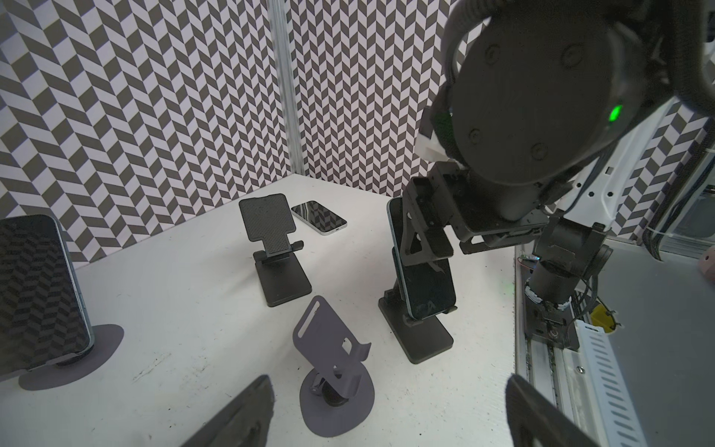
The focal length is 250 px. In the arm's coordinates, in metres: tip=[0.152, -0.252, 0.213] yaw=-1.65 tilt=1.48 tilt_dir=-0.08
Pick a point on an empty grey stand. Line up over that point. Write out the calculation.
Empty grey stand: at (333, 355)
Where the gripper would land: below the image
Gap right in the image ≈ -0.041 m
Gap up in the image ≈ 0.097 m
Image right, in the arm's axes = (cos(yaw), sin(yaw)) = (cos(-1.65), sin(-1.65)) = (-0.079, -0.997)
Image up, in the arm's axes = (-sin(yaw), cos(yaw)) = (0.997, -0.079)
Move = gap right × image right + gap up × image up = -0.041 × (-0.079, -0.997) + 0.097 × (0.997, -0.079) = (0.100, 0.033) m
Goal = tip + move = (0.152, -0.252) + (0.100, 0.033) = (0.252, -0.219) m
Length of the move = √(0.100² + 0.033²) = 0.105 m
Lined up to begin with (within 0.02 m)? 0.105 ≥ 0.02, so no
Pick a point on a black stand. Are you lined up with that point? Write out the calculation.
Black stand: at (420, 343)
Where the gripper would land: below the image
Gap right in the image ≈ 0.063 m
Gap up in the image ≈ 0.167 m
Image right, in the arm's axes = (cos(yaw), sin(yaw)) = (cos(-1.65), sin(-1.65)) = (-0.079, -0.997)
Image up, in the arm's axes = (-sin(yaw), cos(yaw)) = (0.997, -0.079)
Move = gap right × image right + gap up × image up = 0.063 × (-0.079, -0.997) + 0.167 × (0.997, -0.079) = (0.162, -0.076) m
Goal = tip + move = (0.152, -0.252) + (0.162, -0.076) = (0.314, -0.328) m
Length of the move = √(0.162² + (-0.076)²) = 0.179 m
Lined up (within 0.02 m)? 0.179 ≥ 0.02, so no
